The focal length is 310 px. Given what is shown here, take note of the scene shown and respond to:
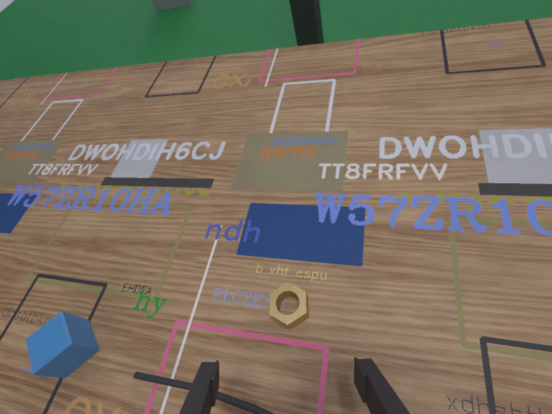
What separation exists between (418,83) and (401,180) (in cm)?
12.6

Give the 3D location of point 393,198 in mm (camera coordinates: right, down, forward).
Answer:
(96, -7, 256)

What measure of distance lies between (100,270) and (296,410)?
0.208 m

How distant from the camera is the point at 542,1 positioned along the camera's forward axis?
1709mm

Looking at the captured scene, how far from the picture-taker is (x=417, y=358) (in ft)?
0.632

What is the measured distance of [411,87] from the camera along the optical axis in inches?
12.59

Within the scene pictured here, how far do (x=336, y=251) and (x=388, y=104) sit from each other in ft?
0.554

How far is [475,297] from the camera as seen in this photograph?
0.666 ft

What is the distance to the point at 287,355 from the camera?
211 millimetres

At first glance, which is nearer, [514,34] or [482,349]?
[482,349]

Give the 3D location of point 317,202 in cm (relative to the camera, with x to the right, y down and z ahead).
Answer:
(3.6, -0.4, 27.1)

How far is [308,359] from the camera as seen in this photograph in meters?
0.206

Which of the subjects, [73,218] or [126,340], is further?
[73,218]

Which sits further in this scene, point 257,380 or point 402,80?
point 402,80

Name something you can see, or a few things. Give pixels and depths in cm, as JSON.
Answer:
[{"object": "block", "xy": [61, 346], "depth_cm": 21.9}, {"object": "nut", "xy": [280, 297], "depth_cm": 22.5}]

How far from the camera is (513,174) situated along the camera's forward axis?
0.243 meters

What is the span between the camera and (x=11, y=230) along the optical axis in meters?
0.344

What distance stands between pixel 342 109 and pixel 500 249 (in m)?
0.192
